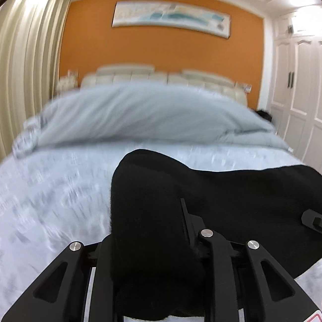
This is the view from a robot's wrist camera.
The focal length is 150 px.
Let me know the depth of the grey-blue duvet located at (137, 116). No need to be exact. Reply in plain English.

The grey-blue duvet located at (137, 116) has a depth from the camera of 24 inches.

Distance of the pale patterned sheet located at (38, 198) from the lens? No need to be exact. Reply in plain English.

The pale patterned sheet located at (38, 198) is at a depth of 12 inches.

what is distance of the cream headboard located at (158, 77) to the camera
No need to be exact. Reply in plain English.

The camera is separated from the cream headboard located at (158, 77) by 56 inches.

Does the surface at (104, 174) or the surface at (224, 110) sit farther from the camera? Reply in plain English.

From the camera's viewpoint, the farther of the surface at (104, 174) and the surface at (224, 110) is the surface at (224, 110).

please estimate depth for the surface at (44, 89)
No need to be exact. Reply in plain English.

The photo places the surface at (44, 89) at a depth of 50 inches.

